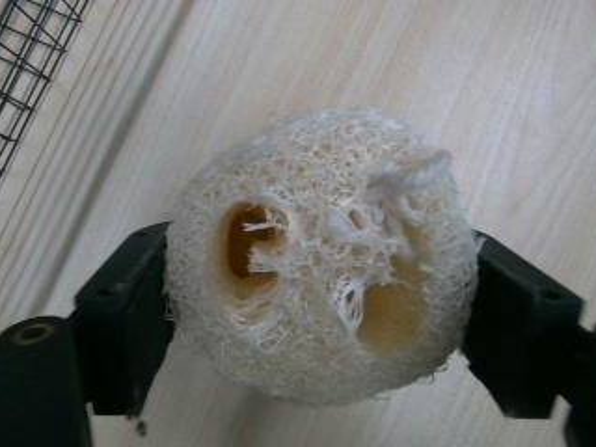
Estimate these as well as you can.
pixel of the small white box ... Not in this picture.
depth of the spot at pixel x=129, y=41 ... 6.1 inches.
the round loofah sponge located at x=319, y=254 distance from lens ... 2.6 inches.
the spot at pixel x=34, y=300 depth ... 5.8 inches.
